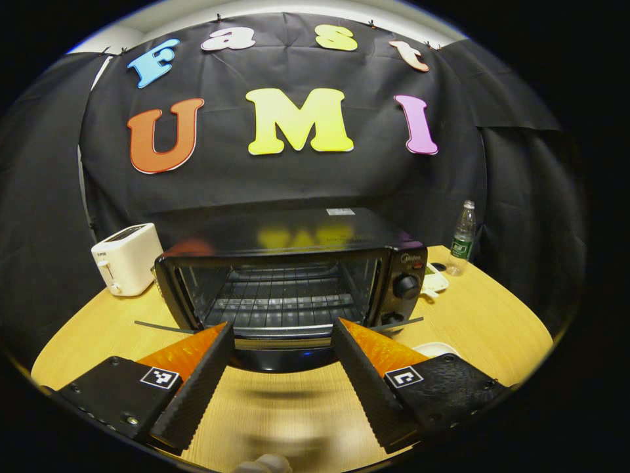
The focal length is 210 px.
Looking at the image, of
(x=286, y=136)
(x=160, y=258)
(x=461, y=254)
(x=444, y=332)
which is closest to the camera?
(x=160, y=258)

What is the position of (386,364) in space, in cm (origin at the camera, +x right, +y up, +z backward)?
(4.0, -7.3, -8.4)

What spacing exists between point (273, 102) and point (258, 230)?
50.1cm

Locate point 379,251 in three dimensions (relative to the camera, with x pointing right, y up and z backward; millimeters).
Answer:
(67, -18, -208)

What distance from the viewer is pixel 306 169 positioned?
1.852ft

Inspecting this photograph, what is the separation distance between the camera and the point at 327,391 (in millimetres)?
192

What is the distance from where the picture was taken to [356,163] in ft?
1.92

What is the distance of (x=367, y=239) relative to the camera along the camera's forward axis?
0.23m

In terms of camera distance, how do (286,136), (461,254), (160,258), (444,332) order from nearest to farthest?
1. (160,258)
2. (444,332)
3. (461,254)
4. (286,136)

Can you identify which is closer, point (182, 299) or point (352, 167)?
point (182, 299)

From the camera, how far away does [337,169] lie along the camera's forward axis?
580 millimetres

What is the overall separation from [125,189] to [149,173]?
0.12m

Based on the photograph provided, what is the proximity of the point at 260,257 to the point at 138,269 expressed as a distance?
0.38 meters

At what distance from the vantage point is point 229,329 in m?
0.13

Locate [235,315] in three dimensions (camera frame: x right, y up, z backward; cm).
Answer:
(-11.8, -13.7, -28.0)

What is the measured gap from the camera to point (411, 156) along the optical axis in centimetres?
60.6

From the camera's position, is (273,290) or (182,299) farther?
(273,290)

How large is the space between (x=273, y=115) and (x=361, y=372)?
2.137ft

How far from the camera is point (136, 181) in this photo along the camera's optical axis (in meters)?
0.46

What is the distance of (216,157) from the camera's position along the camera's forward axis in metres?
0.51

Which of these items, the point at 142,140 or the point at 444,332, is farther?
the point at 142,140

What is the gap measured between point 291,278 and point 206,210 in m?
0.35

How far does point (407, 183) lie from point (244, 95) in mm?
607
